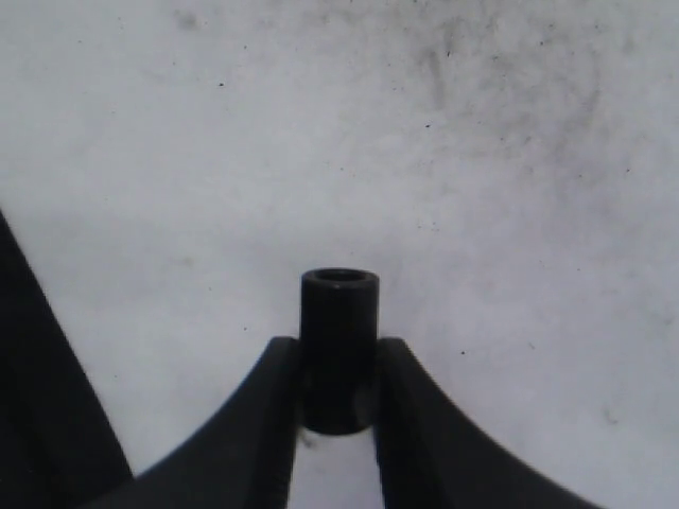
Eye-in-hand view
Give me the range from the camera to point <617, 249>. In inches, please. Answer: Close to 11.6in.
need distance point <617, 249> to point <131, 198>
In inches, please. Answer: 10.4in or so.
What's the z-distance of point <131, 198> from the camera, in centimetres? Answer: 26.4cm from the camera.
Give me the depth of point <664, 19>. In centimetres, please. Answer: About 28.9cm.
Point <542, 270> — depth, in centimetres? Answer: That's 29.0cm.
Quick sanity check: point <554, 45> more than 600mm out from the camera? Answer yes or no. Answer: No
